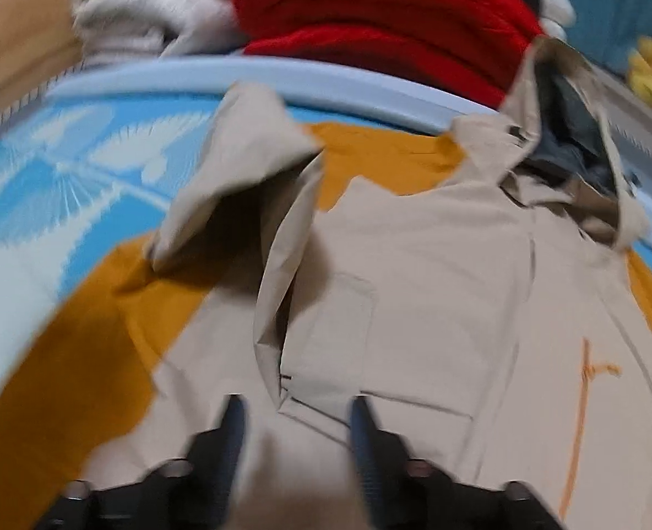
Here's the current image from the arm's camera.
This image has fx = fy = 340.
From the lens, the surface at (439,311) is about 21.2 cm away.
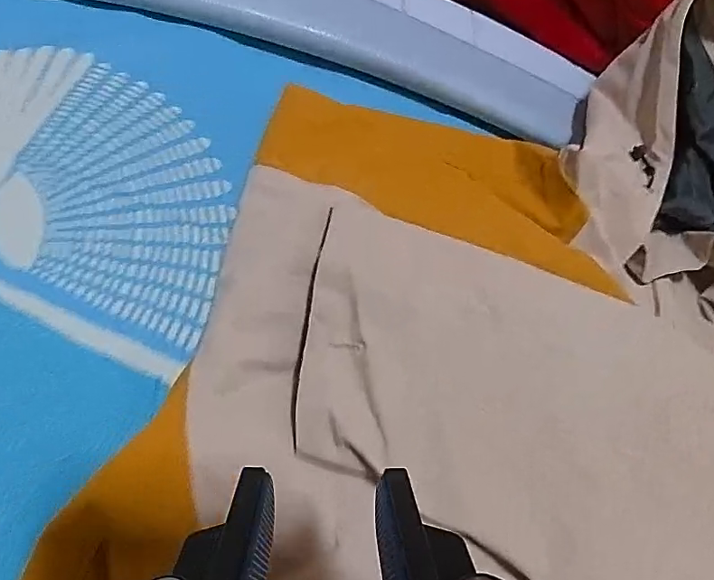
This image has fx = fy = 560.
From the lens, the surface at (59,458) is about 18.9 cm away.
